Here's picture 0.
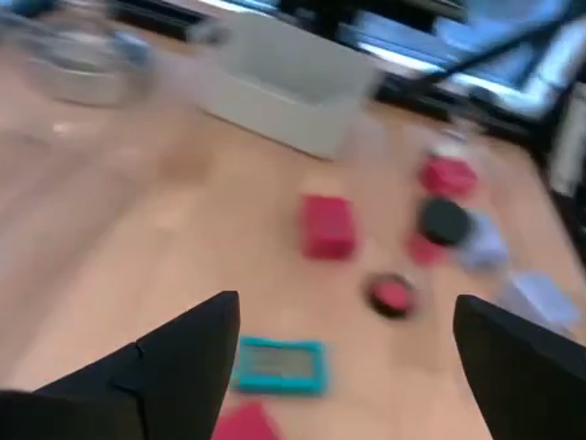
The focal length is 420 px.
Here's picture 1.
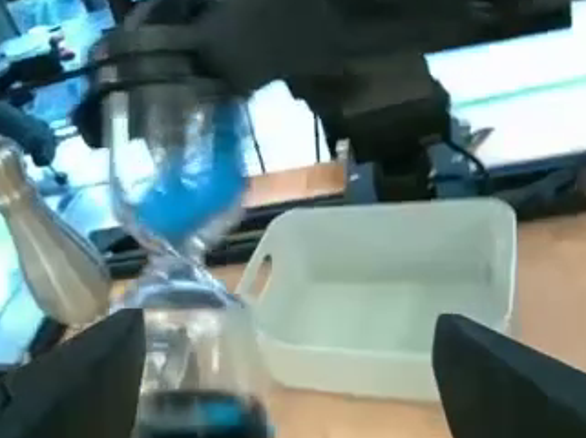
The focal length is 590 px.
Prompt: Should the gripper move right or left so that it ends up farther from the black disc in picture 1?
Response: Right.

